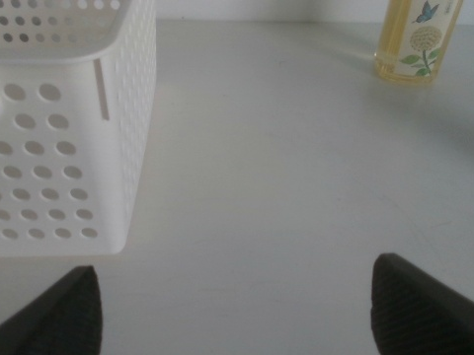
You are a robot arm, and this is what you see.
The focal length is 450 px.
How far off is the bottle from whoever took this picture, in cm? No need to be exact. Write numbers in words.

forty-two centimetres

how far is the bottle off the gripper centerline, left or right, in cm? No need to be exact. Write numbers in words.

right by eighteen centimetres

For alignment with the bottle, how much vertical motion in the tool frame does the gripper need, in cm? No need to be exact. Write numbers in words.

up by five centimetres

